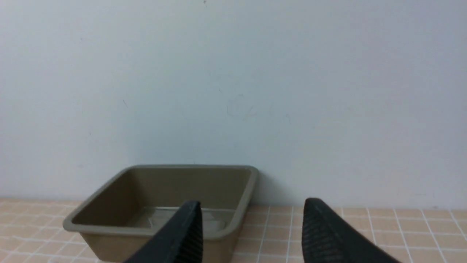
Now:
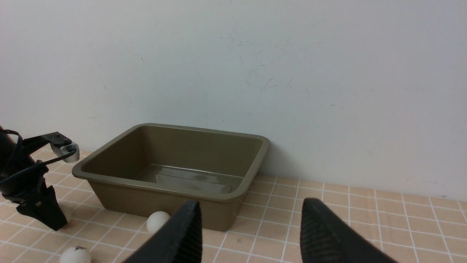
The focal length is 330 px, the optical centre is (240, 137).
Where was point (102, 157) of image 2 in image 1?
[92, 206]
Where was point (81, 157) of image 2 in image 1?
[71, 209]
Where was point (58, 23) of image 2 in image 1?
[39, 78]
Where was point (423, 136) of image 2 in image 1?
[406, 151]
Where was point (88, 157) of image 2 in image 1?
[78, 208]
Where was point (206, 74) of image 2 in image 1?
[190, 112]
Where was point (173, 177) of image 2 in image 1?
[167, 218]
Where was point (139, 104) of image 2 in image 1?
[126, 148]
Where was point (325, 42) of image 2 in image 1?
[301, 72]
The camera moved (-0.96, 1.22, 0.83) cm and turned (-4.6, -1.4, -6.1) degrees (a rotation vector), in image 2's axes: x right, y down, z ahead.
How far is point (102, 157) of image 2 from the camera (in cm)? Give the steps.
Match in image 1: (92, 206)
Lens distortion: small
Without the rotation = (92, 206) rotated by (4.6, 1.4, 6.1) degrees = (98, 163)
Shift in y = 163 - 157 = 6 px, too small to triangulate
Depth by eye: about 61.3 cm
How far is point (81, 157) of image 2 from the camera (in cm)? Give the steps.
Match in image 1: (71, 209)
Lens distortion: small
Without the rotation = (71, 209) rotated by (4.6, 1.4, 6.1) degrees = (78, 164)
Shift in y = 164 - 157 = 7 px, too small to triangulate
Depth by eye: about 79.6 cm
